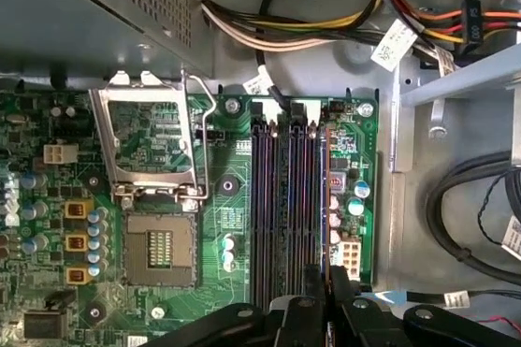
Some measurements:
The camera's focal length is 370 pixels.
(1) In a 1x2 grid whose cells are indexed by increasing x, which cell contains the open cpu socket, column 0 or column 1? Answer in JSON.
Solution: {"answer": "column 0"}
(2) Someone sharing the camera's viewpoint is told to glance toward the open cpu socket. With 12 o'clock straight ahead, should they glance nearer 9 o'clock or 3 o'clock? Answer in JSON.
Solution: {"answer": "9 o'clock"}
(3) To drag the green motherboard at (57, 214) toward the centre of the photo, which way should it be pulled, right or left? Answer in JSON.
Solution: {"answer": "right"}
